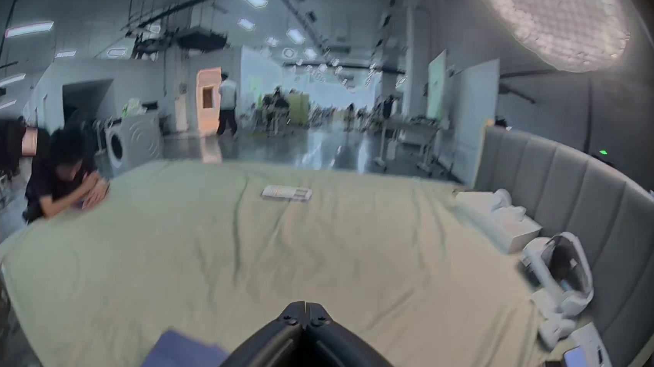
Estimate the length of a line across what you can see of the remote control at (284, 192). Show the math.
Physical span ≈ 16.4 cm
Endpoints: (262, 190), (311, 195)
Apparent span = sqrt((311 - 262)^2 + (195 - 190)^2) = 49 px
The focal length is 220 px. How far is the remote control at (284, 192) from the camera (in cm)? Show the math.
Distance = focal length * physical span / apparent span = 220 * 16.4 / 49 = 73.6 cm
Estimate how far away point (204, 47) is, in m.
5.387
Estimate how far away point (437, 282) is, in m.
0.368
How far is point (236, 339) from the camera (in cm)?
26.2
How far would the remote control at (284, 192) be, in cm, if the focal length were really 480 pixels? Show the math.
Distance = focal length * physical span / apparent span = 480 * 16.4 / 49 = 160.7 cm
